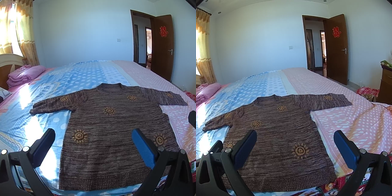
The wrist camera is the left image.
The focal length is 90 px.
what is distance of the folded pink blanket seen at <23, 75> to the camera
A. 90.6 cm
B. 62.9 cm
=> A. 90.6 cm
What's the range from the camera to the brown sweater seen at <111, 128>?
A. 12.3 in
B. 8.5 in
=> A. 12.3 in
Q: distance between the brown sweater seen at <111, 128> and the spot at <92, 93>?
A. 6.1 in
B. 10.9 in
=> B. 10.9 in
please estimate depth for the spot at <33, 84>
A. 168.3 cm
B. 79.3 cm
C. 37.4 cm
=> B. 79.3 cm
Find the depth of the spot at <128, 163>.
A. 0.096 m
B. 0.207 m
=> B. 0.207 m
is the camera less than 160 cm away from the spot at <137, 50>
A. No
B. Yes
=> A. No
